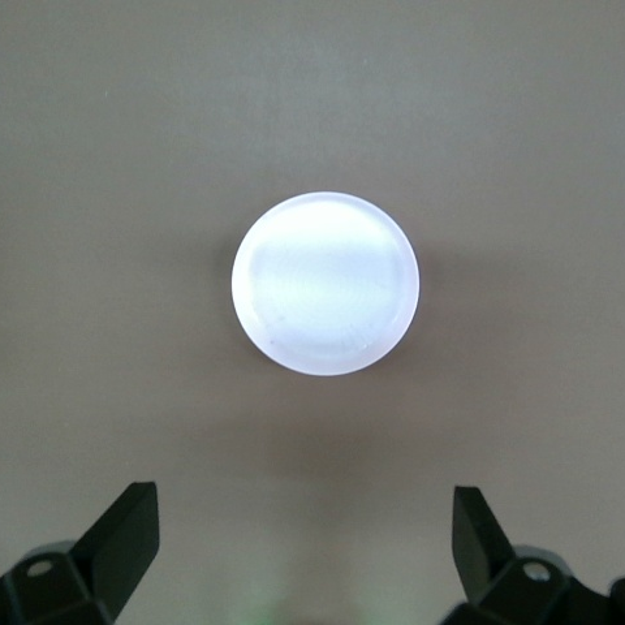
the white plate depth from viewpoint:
508 mm
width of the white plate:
184 mm
